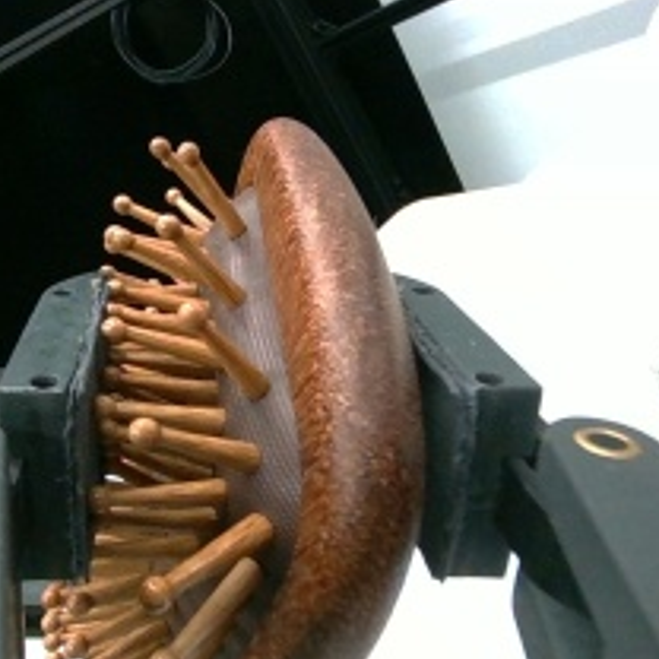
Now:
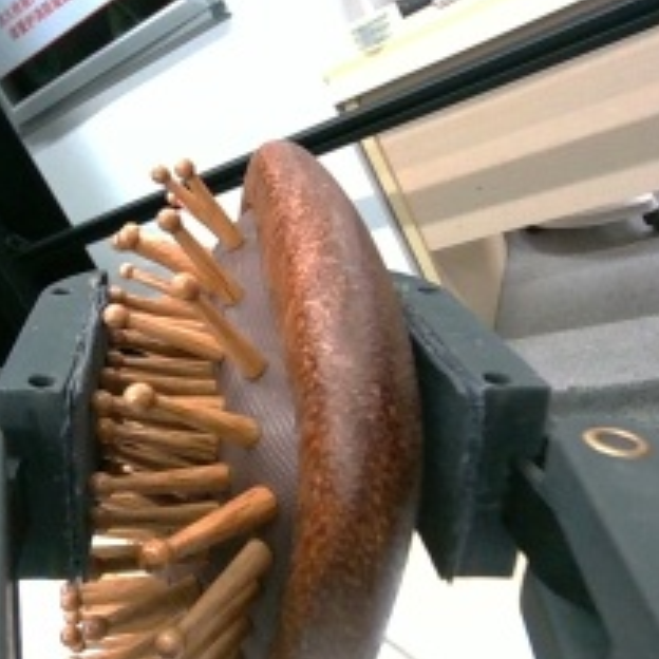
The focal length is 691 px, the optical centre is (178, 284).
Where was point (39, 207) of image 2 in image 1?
out of view
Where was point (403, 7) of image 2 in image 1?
out of view
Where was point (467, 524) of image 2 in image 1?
on the gripper
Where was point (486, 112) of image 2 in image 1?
out of view
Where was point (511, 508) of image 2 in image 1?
on the gripper
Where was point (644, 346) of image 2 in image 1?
out of view
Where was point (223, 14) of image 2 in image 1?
out of view
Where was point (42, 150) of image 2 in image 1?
out of view
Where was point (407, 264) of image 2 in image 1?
out of view
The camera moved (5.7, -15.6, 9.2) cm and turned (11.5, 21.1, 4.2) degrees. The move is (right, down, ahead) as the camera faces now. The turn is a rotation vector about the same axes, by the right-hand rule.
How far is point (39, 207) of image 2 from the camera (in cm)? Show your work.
In image 1: out of view, so can't triangulate
Estimated depth ≈ 141.9 cm
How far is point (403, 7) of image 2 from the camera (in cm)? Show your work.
In image 1: out of view, so can't triangulate
Estimated depth ≈ 125.0 cm
